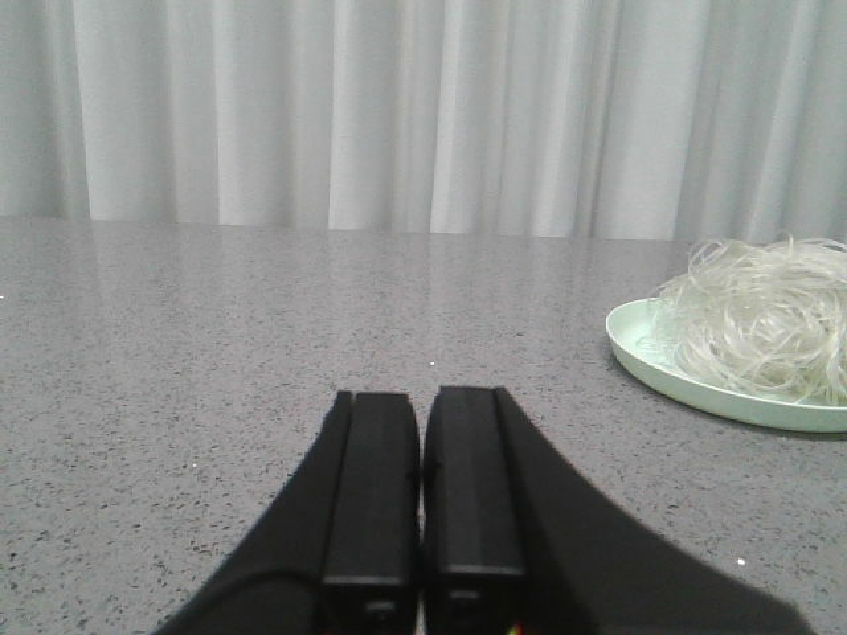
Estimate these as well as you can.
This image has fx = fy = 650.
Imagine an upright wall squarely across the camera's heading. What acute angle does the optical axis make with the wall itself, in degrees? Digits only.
70

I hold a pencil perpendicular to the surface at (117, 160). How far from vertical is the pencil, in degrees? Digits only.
89

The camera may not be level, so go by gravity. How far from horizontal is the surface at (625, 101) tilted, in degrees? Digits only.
89

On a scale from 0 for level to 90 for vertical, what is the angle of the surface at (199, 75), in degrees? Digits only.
86

